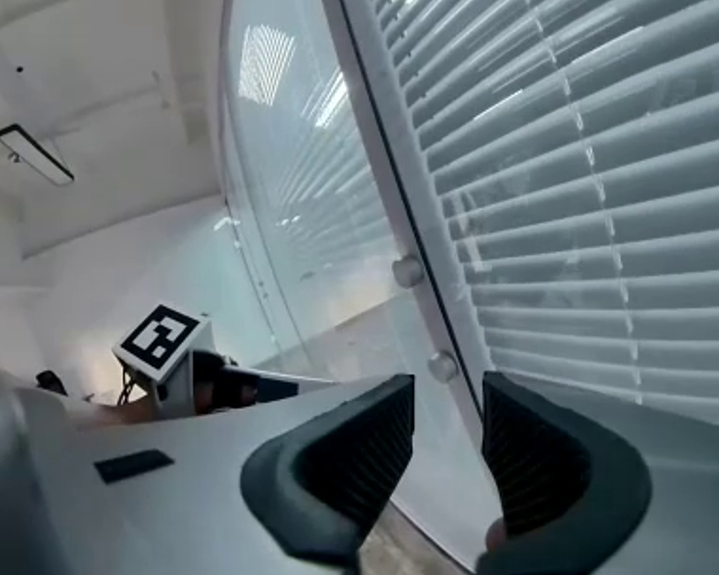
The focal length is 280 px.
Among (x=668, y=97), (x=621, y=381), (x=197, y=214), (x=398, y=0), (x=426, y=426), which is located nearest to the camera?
(x=668, y=97)

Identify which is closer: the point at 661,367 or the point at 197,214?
the point at 661,367

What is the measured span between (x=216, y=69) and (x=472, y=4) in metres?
1.834

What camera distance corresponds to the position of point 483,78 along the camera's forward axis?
155 mm

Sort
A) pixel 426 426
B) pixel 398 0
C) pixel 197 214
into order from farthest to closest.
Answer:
pixel 197 214, pixel 426 426, pixel 398 0

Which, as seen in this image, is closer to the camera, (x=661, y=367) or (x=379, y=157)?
(x=661, y=367)

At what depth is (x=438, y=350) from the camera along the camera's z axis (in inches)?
11.50

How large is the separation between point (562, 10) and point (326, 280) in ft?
2.054

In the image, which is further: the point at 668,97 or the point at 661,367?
the point at 661,367

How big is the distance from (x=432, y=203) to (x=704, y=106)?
0.217 metres

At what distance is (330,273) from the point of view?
24.51 inches

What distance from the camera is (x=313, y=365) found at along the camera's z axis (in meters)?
1.416

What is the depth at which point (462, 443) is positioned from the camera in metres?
0.409

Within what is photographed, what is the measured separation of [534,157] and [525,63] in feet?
0.212

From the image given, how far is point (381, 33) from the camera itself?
0.221 m

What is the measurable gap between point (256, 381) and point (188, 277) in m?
4.343

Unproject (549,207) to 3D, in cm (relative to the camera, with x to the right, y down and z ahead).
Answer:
(12.4, -5.1, 15.4)

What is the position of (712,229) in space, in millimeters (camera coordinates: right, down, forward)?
(171, -20, 70)

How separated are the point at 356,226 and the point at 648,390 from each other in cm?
39.5

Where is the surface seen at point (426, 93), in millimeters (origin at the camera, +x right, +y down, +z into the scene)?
(50, -168, 208)

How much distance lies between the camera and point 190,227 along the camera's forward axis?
3916 mm

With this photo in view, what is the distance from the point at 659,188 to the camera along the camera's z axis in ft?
0.289

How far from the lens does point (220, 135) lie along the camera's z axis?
2.140 m
